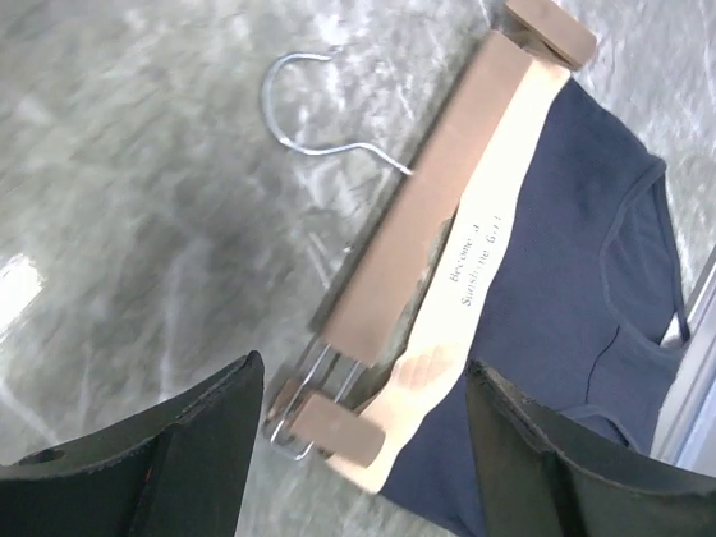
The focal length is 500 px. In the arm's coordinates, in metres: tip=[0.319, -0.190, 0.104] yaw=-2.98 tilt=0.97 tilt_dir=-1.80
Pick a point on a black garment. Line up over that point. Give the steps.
Black garment: at (583, 299)
Spot straight below the gripper: (273, 344)
Error right in the image ≈ 0.209 m
Error up in the image ≈ 0.024 m
Image right, in the arm's axes = (cos(yaw), sin(yaw)) = (cos(-2.98), sin(-2.98)) = (-0.987, -0.161)
Image up, in the arm's axes = (-sin(yaw), cos(yaw)) = (0.161, -0.987)
Move = error right * image right + error up * image up = 0.209 * (-0.987, -0.161) + 0.024 * (0.161, -0.987) = (-0.202, -0.057) m
Goal = tip + move = (0.319, -0.190) + (-0.202, -0.057) = (0.117, -0.247) m
Distance to move = sqrt((-0.202)^2 + (-0.057)^2) = 0.210 m
Lined up already (within 0.02 m)? 0.210 >= 0.02, so no
